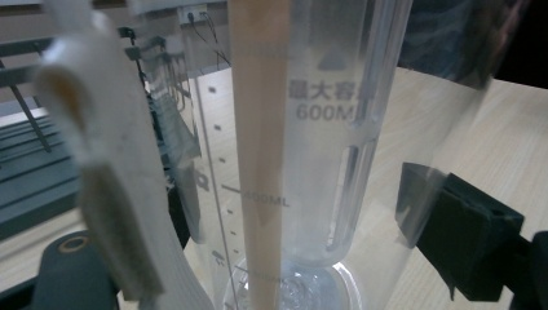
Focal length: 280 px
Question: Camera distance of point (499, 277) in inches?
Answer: 2.6 in

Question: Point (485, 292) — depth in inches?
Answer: 2.6 in

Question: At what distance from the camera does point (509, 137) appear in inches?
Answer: 11.5 in

